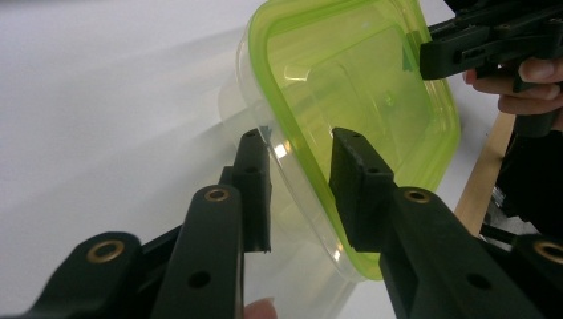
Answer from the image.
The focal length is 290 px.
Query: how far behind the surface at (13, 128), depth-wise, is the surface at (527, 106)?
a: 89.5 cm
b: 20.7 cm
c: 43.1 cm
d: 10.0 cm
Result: d: 10.0 cm
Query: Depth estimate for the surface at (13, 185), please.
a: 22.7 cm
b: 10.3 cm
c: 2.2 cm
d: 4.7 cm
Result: b: 10.3 cm
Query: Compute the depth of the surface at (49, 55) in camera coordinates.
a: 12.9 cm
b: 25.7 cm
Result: a: 12.9 cm
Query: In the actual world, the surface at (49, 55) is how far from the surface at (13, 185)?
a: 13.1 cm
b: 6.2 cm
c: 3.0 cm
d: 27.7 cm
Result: b: 6.2 cm
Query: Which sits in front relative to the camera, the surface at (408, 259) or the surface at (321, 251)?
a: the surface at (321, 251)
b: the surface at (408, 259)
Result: b: the surface at (408, 259)
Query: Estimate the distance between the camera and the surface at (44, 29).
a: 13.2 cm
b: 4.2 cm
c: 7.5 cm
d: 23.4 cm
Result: a: 13.2 cm
